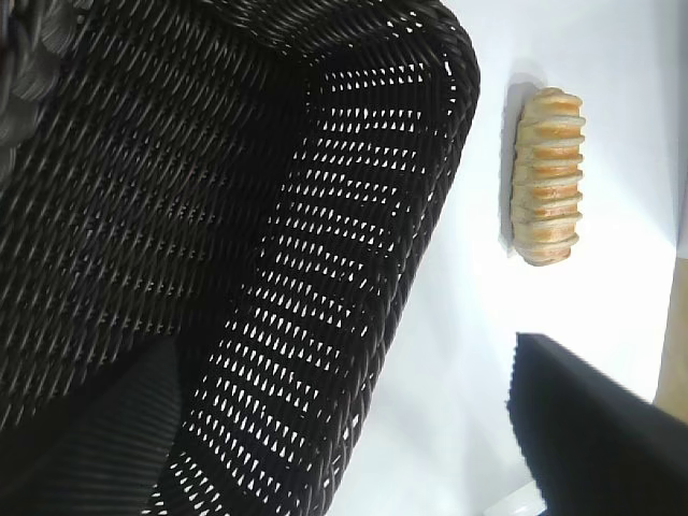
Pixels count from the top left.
| distance camera to the long bread located at <547, 176> (m) | 0.395 |
| camera depth of the point at <633, 498> (m) | 0.080 |
| 3D dist the long bread located at <547, 176> to the point at <132, 409> (m) | 0.355 |
| camera-to-point at <132, 409> distance (m) | 0.097 |
| measured distance the point at <633, 498> to the point at <621, 490> (m) | 0.003 |
| the point at <557, 360> distance from lens (m) | 0.106 |
| depth to the point at <530, 448> (m) | 0.114 |
